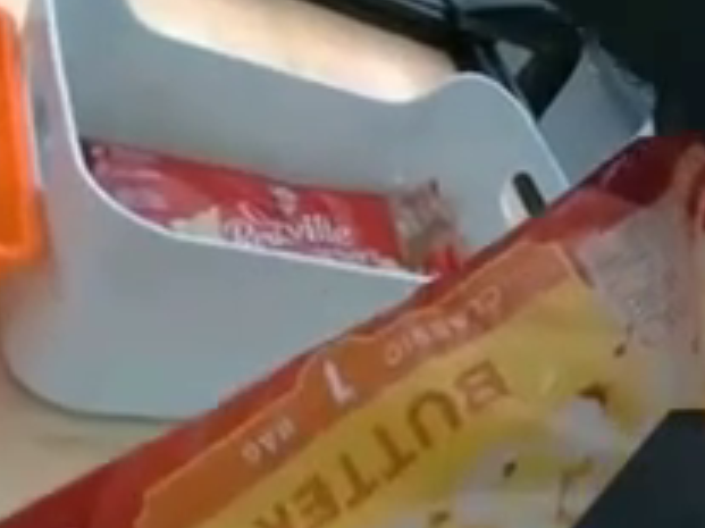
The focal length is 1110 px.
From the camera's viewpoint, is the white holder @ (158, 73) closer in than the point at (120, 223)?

No

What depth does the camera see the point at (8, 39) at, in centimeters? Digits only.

36.3

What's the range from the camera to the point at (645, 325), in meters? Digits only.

0.117

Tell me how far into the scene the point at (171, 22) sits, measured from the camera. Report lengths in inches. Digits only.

20.7

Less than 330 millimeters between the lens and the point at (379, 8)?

No

